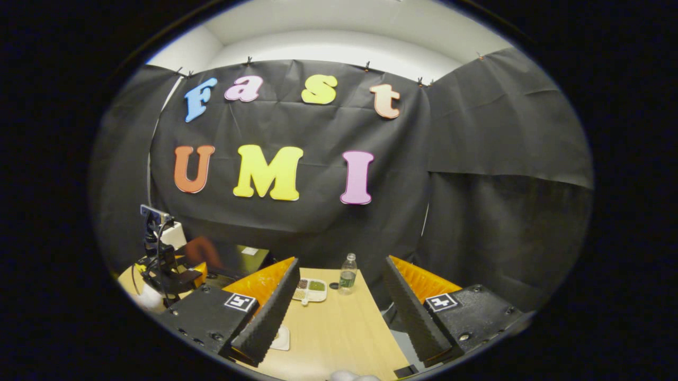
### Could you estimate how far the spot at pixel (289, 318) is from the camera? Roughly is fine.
42 cm

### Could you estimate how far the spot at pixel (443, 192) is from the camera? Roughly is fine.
78 cm

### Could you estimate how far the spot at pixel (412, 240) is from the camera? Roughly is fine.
93 cm

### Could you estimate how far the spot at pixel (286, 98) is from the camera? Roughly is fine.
75 cm

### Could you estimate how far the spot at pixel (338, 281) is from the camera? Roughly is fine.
69 cm

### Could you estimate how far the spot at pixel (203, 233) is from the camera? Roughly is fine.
63 cm

